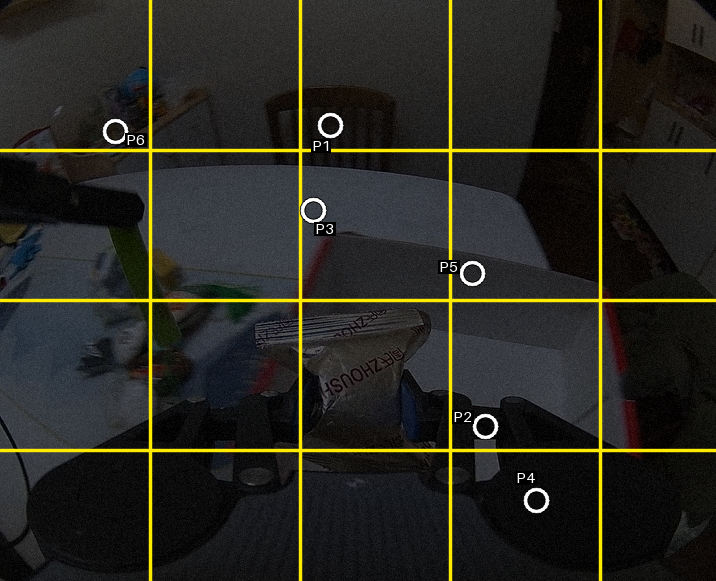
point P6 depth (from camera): 0.849 m
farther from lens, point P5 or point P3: point P3
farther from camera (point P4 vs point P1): point P1
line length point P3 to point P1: 0.748 m
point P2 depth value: 0.085 m
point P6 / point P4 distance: 1.350 m
